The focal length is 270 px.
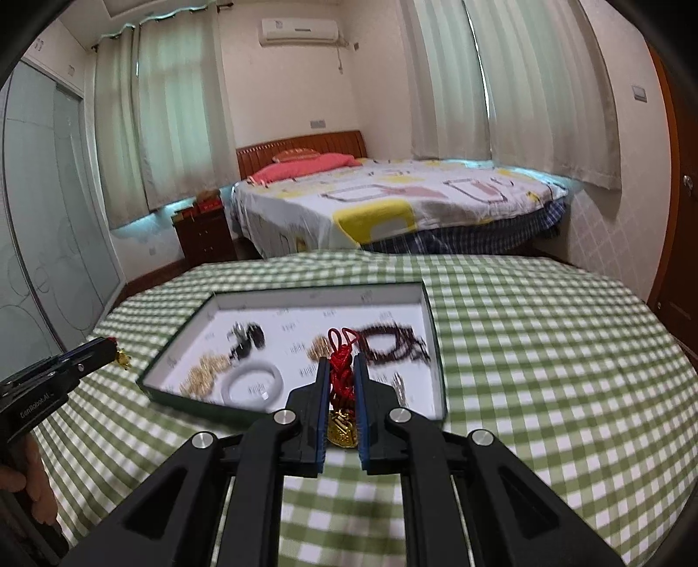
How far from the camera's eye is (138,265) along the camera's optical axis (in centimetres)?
206.9

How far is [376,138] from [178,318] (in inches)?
106.78

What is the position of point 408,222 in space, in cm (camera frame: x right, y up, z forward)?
(17.6, 19.5, 64.7)

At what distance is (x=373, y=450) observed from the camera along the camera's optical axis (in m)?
0.067

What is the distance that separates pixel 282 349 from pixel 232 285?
0.825 ft

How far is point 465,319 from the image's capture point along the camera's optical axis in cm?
31.5

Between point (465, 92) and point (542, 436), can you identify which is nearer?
point (542, 436)

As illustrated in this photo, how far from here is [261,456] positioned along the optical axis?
6.0 cm

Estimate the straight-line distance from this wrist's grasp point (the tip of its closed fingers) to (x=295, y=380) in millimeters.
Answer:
157

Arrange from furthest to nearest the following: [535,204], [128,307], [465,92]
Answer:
1. [465,92]
2. [535,204]
3. [128,307]

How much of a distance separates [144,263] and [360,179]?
2232mm

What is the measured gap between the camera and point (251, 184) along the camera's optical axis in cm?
204.9

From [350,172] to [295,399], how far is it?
1741 mm

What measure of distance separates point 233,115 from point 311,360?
2653 mm

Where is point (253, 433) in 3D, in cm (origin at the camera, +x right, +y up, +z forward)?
(-2.6, -4.0, 6.9)

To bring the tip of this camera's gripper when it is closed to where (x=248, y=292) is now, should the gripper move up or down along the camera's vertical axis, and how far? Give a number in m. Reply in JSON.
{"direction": "up", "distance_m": 0.046}

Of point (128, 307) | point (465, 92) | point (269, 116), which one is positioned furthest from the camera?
point (269, 116)

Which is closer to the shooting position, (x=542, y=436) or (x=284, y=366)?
(x=542, y=436)

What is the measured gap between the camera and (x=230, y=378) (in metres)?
0.277

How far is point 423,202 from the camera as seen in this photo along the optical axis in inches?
26.17

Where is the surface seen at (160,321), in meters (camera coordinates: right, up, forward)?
(-0.342, -0.042, 0.426)

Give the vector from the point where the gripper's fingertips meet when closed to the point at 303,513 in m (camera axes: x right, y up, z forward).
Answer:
(-0.028, -0.121, 0.019)

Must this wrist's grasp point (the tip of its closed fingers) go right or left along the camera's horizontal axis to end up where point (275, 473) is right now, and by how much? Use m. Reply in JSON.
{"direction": "left", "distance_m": 0.017}

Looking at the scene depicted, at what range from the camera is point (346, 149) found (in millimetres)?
2580

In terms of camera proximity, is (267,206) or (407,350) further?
(267,206)

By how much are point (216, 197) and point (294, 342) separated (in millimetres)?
2131

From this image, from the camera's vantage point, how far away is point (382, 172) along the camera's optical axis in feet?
4.448
